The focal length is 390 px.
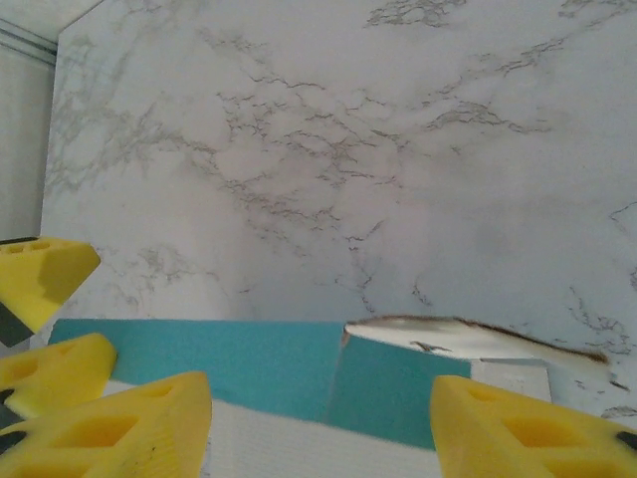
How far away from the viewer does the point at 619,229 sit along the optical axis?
17.5cm

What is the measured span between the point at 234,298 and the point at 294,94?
16.8 centimetres

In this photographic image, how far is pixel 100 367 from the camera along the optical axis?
0.510 feet

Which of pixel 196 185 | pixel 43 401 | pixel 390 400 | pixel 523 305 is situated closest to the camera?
pixel 390 400

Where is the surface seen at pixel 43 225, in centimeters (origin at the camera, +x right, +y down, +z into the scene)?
(-40.7, -2.5, 57.4)

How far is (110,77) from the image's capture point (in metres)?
0.485

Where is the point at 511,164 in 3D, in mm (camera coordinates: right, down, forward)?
(101, -41, 204)

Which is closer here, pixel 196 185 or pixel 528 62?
pixel 528 62

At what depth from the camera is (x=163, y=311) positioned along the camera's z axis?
0.377 m

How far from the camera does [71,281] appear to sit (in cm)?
23.7

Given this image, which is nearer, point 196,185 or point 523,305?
point 523,305

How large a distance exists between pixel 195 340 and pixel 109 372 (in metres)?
0.047

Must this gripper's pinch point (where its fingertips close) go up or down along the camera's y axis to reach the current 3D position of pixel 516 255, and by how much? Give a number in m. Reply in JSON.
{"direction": "up", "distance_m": 0.029}

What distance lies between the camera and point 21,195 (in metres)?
0.615

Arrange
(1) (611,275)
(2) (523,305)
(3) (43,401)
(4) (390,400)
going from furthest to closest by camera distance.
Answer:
(2) (523,305), (1) (611,275), (3) (43,401), (4) (390,400)

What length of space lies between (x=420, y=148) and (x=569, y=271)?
4.08 inches

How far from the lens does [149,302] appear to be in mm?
392

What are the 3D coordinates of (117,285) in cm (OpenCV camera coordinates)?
(-22.2, 4.8, 43.2)

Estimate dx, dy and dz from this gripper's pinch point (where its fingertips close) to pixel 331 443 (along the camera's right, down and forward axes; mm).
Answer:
(8, 95, 161)

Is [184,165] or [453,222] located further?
[184,165]

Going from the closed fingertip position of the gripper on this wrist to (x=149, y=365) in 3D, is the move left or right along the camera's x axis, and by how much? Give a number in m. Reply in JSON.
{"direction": "left", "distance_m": 0.065}

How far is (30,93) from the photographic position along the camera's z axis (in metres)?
0.628

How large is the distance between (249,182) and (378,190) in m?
0.119

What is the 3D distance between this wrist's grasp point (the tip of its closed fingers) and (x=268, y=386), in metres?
0.032

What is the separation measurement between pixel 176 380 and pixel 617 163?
0.202m

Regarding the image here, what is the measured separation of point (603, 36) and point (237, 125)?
0.833 feet

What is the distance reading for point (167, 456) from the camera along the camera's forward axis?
7.0 centimetres
